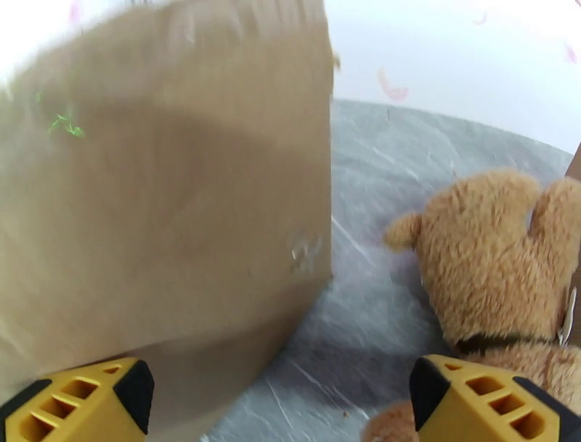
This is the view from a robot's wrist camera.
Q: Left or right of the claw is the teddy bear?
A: right
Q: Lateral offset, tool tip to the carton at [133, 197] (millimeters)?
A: left: 47mm
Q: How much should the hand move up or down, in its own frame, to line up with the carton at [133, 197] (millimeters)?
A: up: 54mm
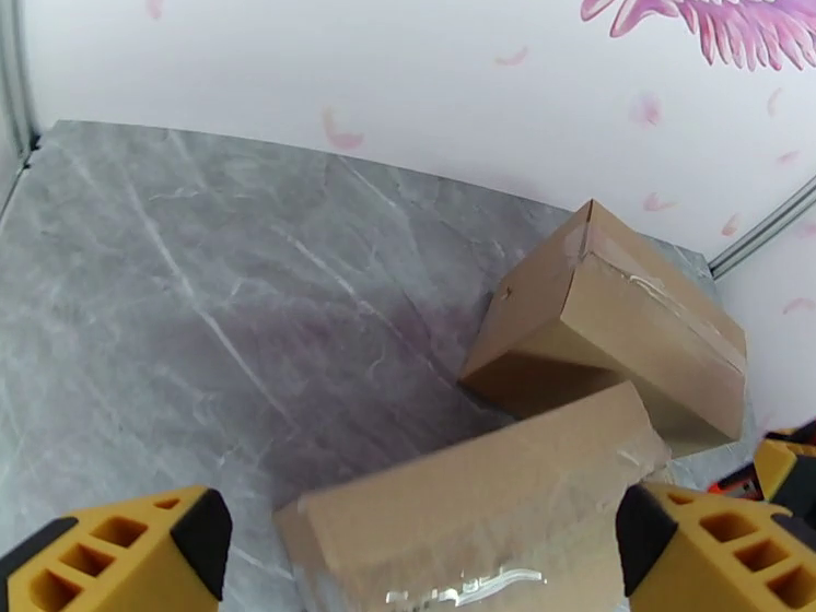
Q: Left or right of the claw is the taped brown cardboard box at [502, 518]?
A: right
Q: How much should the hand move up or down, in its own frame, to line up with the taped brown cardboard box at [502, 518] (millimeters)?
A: down: 114mm
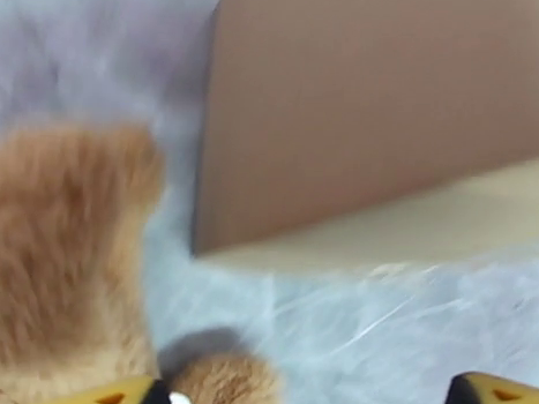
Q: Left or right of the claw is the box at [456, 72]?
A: right
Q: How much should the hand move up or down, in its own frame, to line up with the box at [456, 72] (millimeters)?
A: up: 57mm
